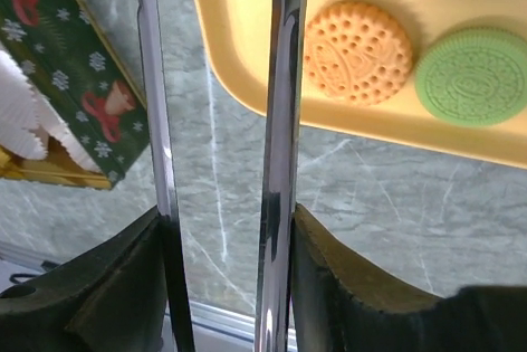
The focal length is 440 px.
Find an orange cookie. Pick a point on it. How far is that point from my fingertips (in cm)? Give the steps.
Where the fingertips would meet: at (228, 211), depth ≈ 14.9 cm
Orange cookie: at (356, 47), depth ≈ 18.0 cm
Forward = object depth − fingertip depth = 18.0 − 14.9 = 3.1 cm
Right of the fingertips ≈ 5.1 cm
Down from the fingertips ≈ -6.3 cm
Total distance = √(forward² + right² + down²) = √(3.1² + 5.1² + (-6.3)²) = 8.7 cm
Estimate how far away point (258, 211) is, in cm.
32.9
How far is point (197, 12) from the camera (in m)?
0.221
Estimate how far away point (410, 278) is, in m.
0.306
